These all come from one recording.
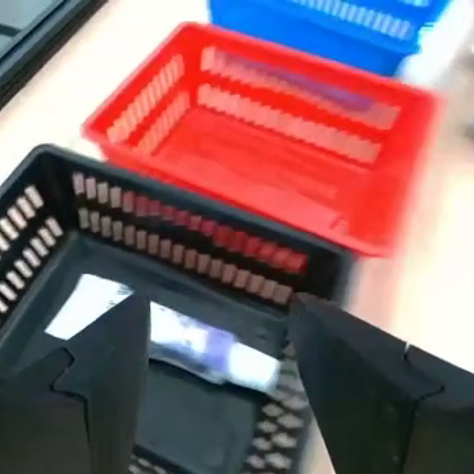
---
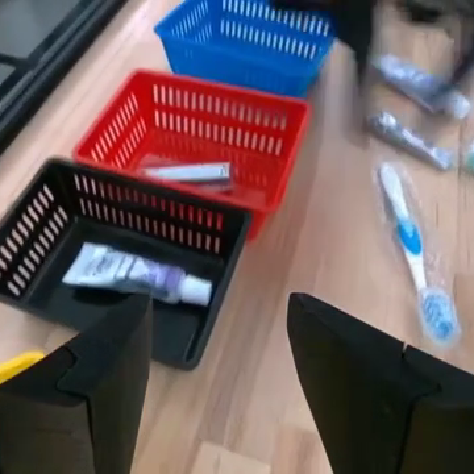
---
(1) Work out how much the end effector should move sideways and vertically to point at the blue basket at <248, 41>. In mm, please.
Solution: 57 millimeters right / 101 millimeters up
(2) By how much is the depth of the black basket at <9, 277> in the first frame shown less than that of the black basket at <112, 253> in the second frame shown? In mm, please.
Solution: 101 millimeters
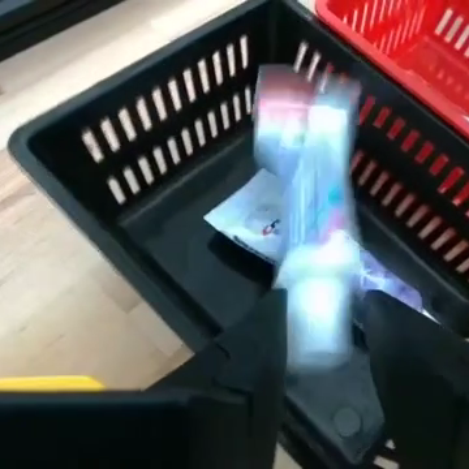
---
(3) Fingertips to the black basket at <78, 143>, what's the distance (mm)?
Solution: 93 millimeters
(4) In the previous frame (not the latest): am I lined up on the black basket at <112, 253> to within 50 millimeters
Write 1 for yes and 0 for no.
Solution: 0
